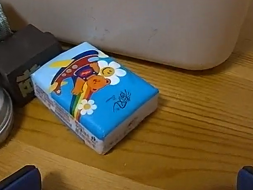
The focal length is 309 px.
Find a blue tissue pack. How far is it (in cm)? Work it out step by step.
Location: (97, 91)
Edge pixels: (63, 123), (120, 64)
Apparent span = √((120 − 63)² + (123 − 64)²) = 82 px
Physical span ≈ 4.9 cm
Distance from the camera = focal length × physical span / apparent span = 309 × 4.9 / 82 = 18.5 cm
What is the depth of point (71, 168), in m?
0.166
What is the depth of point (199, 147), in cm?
17.7
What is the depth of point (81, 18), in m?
0.192
